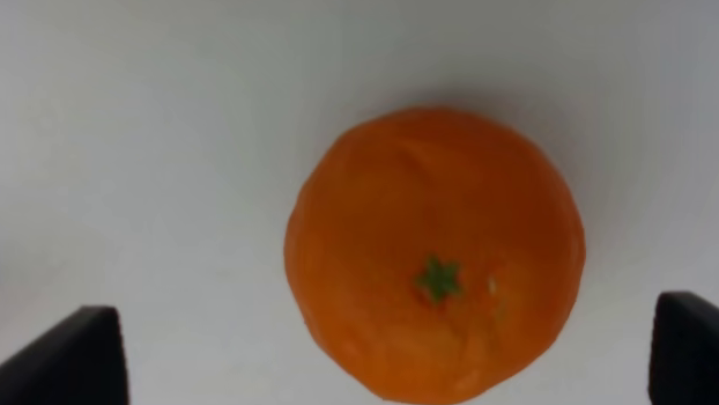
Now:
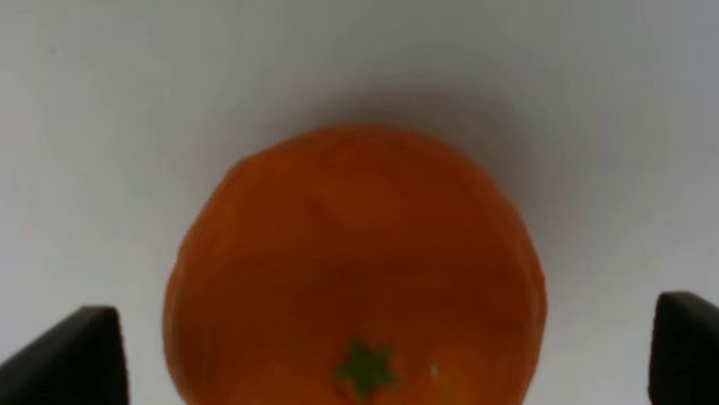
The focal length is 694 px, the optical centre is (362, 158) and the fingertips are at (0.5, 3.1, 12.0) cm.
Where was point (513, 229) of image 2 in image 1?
[560, 188]
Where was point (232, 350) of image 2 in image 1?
[334, 261]
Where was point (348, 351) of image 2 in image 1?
[426, 266]
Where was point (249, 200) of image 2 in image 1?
[352, 153]
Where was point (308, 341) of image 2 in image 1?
[393, 258]
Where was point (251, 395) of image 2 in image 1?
[347, 296]
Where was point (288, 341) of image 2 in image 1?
[378, 257]
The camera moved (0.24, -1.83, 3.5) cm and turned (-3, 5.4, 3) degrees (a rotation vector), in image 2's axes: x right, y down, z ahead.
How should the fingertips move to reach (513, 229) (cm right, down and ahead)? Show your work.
Match in image 1: (560, 188)
Lens distortion: small
With the camera's turn undone = (560, 188) rotated by (3, -5.4, -3) degrees = (491, 143)
Disparity in y = 143 - 229 = -86 px
Pixels from centre = 143 - 158 = -15 px
Depth = (focal length · move down - pixels from centre · move ahead) / disparity = (694 · (-1.83) - (-15) · 3.5) / (-86) = (-1270.02 - (-52.5)) / (-86) = -1217.52 / (-86) = 14.2 cm
Right of the camera = (x - centre x) · depth / focal length = (513 - 362) · 14.2 / 694 = 3.1 cm
Down from the camera = (y - centre y) · depth / focal length = (229 - 158) · 14.2 / 694 = 1.5 cm
Offset = (right, down, depth) - fingertips = (3.1, 1.5, 14.2) - (0.5, 3.1, 12.0) = (2.6, -1.6, 2.2) cm
Between the fingers? no
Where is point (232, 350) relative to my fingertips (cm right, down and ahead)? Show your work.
Match in image 1: (334, 261)
Lens distortion: small
With the camera's turn undone = (334, 261) rotated by (3, -5.4, -3) degrees = (273, 228)
Disparity in y = 228 - 350 = -122 px
Pixels from centre = 228 - 158 = 70 px
Depth = (focal length · move down - pixels from centre · move ahead) / disparity = (694 · (-1.83) - 70 · 3.5) / (-122) = (-1270.02 - 245) / (-122) = -1515.02 / (-122) = 12.4 cm
Right of the camera = (x - centre x) · depth / focal length = (232 - 362) · 12.4 / 694 = -2.3 cm
Down from the camera = (y - centre y) · depth / focal length = (350 - 158) · 12.4 / 694 = 3.4 cm
Offset = (right, down, depth) - fingertips = (-2.3, 3.4, 12.4) - (0.5, 3.1, 12.0) = (-2.8, 0.3, 0.4) cm
Between the fingers? maybe
